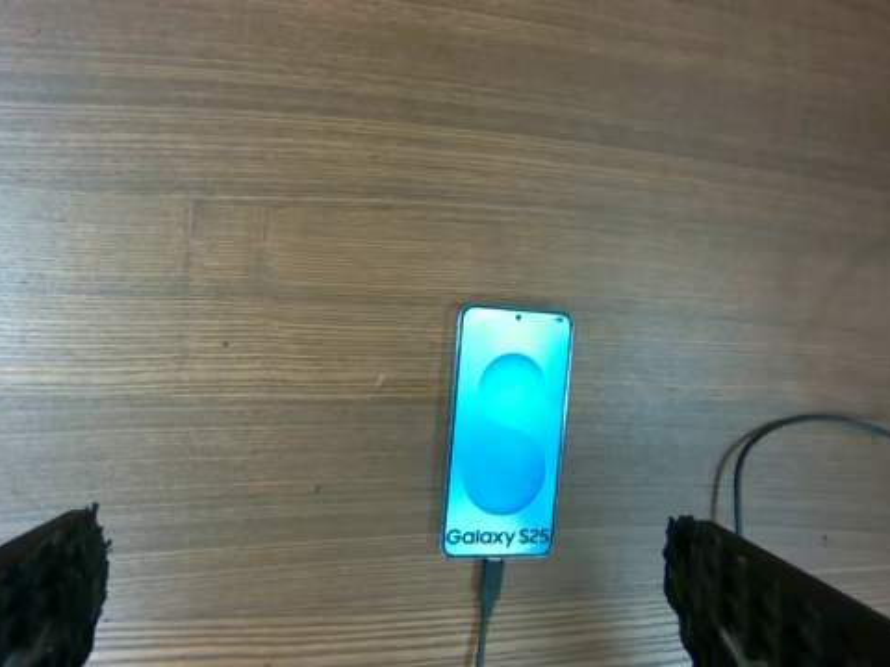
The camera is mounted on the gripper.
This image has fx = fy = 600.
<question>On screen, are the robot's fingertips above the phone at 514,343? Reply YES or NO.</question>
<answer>NO.</answer>
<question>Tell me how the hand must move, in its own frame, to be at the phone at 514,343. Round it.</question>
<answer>Move 7 cm right, 8 cm down and 24 cm forward.</answer>
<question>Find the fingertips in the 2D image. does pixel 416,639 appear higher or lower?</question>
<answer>In the 2D image, pixel 416,639 appears lower than the fingertips.</answer>
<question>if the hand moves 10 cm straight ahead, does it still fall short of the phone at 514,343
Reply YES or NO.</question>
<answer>YES</answer>
